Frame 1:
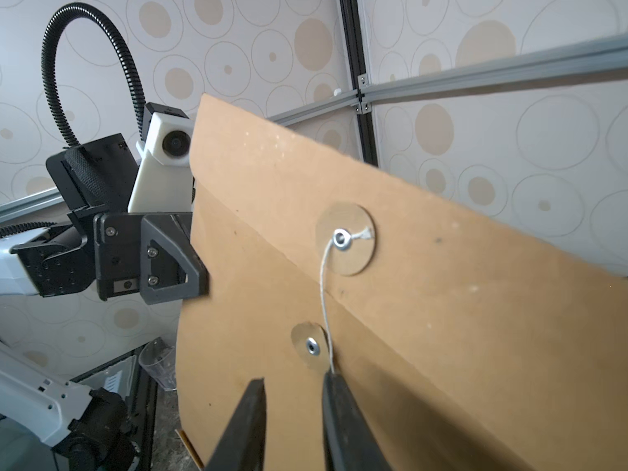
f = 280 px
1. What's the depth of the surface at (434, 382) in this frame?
Maybe 8.3 cm.
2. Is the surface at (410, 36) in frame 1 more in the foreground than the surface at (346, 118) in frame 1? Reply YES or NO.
YES
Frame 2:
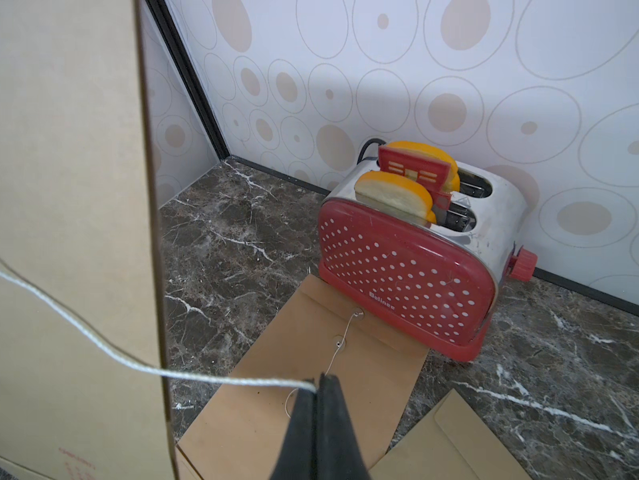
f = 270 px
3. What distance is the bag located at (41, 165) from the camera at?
Somewhere near 8.2 cm.
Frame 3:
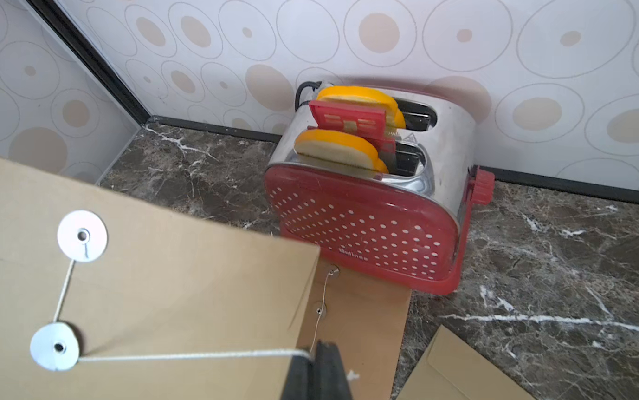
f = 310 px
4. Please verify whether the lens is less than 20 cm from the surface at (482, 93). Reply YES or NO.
NO
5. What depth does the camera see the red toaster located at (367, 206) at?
It's roughly 33.2 cm from the lens.
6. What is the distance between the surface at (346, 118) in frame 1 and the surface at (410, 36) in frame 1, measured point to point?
The distance is about 24.1 cm.
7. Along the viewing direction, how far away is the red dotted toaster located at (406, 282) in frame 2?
34.1 cm, roughly.
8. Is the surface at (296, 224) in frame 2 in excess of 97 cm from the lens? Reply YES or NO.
NO
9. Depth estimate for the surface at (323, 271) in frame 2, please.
Roughly 48.9 cm.
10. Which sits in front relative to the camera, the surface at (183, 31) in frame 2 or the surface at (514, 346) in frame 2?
The surface at (514, 346) in frame 2, by the look of it.
